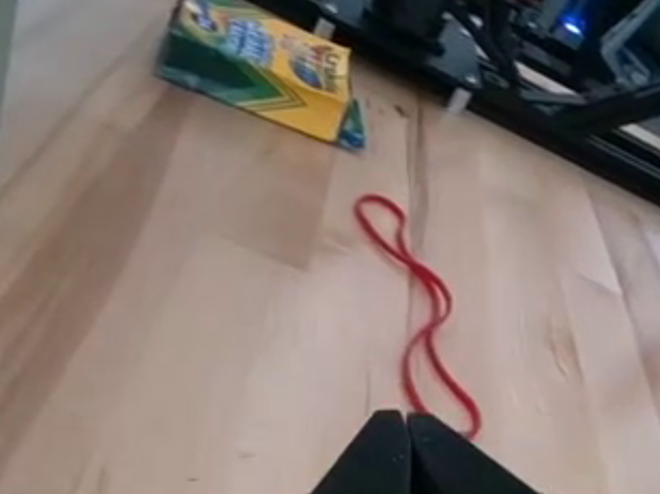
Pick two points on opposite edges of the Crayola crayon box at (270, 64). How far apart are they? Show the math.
Actual span: about 9.9 cm
Endpoints: (169, 26), (350, 95)
Span in pixels = sqrt((350 - 169)^2 + (95 - 26)^2) = 194 px
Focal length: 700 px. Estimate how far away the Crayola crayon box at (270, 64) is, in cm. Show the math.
Distance from the camera = focal length * actual span / span in pixels = 700 * 9.9 / 194 = 35.7 cm
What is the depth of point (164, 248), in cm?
26.3
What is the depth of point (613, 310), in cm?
38.7
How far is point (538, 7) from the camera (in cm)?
344.2
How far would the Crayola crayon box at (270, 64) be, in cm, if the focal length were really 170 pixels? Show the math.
Distance from the camera = focal length * actual span / span in pixels = 170 * 9.9 / 194 = 8.7 cm
